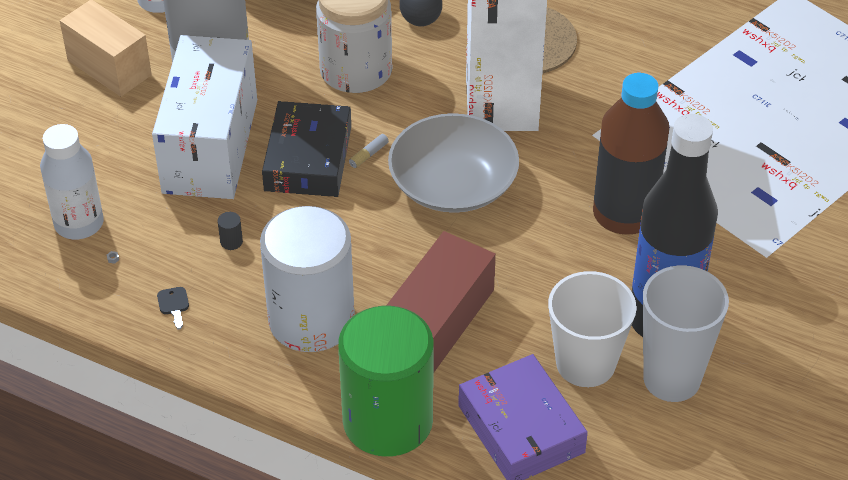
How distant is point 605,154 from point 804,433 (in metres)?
0.29

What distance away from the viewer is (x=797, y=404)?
1.50 meters

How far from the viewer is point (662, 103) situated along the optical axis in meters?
1.73

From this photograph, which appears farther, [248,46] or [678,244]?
[248,46]

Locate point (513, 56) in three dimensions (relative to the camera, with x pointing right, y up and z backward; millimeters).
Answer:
(81, 166, -1634)

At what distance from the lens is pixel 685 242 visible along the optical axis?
1.44 m

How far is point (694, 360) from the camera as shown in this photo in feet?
4.76

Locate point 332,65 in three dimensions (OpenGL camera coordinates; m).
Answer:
(-0.087, 0.165, -1.715)

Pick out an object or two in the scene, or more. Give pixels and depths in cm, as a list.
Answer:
- cup [592,316]: 152.0 cm
- key [173,303]: 156.5 cm

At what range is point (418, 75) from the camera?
1.76 m

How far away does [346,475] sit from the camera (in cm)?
251.7

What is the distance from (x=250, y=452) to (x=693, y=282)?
1202 millimetres

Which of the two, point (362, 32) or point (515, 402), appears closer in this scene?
point (515, 402)

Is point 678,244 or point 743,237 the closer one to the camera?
point 678,244

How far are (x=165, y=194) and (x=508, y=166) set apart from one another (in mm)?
314

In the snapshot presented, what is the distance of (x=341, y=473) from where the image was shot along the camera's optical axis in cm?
251.9

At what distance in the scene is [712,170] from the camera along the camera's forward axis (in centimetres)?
167.3

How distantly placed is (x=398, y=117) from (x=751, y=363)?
0.42m
